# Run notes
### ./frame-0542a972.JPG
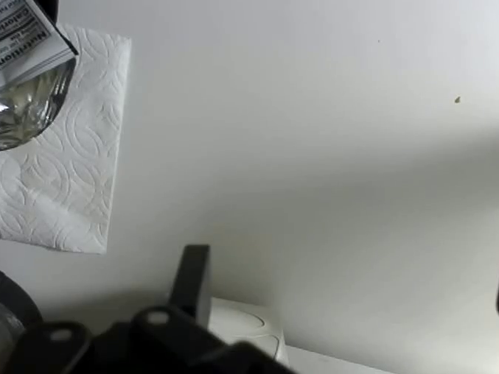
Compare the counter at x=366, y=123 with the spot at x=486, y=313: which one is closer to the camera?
The counter at x=366, y=123.
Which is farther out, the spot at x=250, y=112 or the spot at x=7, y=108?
The spot at x=250, y=112.
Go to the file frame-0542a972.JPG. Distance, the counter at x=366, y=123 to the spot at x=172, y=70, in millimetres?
152 mm.
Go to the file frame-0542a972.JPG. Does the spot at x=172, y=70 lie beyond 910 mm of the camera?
No.
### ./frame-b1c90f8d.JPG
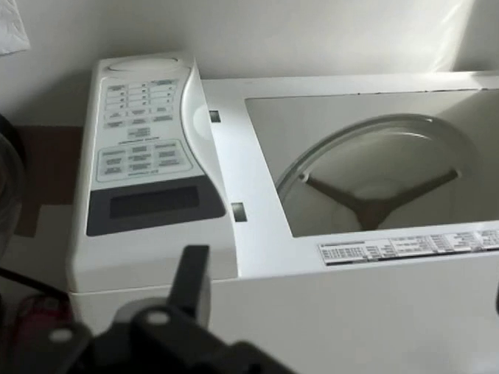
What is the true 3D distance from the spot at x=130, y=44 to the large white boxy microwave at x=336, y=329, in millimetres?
352 mm.
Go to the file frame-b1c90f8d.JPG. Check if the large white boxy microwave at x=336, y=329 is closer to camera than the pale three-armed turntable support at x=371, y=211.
Yes.
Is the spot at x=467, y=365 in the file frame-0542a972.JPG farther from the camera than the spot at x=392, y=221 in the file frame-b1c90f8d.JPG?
No.
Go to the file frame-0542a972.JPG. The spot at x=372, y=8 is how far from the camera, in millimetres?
382 mm.
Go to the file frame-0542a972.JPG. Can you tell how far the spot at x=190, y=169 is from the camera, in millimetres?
430 mm.
